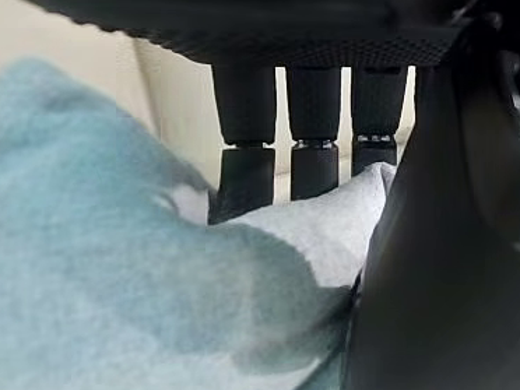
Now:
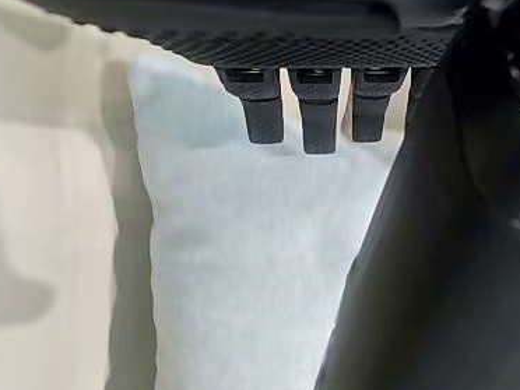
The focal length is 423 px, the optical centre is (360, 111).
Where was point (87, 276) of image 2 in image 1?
out of view
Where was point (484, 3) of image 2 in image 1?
on the gripper
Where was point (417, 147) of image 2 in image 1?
on the gripper
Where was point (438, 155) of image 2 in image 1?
on the gripper
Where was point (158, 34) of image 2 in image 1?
on the gripper
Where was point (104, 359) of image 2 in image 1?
out of view
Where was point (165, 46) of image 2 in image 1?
on the gripper
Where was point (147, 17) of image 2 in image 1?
on the gripper
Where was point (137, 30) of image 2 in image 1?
on the gripper
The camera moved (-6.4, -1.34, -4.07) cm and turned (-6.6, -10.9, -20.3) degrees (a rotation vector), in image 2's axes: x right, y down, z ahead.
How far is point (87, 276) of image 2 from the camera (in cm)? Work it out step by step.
Match in image 1: out of view, so can't triangulate
Estimated depth ≈ 27.3 cm
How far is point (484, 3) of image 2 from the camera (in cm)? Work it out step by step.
Match in image 1: it moves with the camera, so can't triangulate
Estimated depth ≈ 6.4 cm
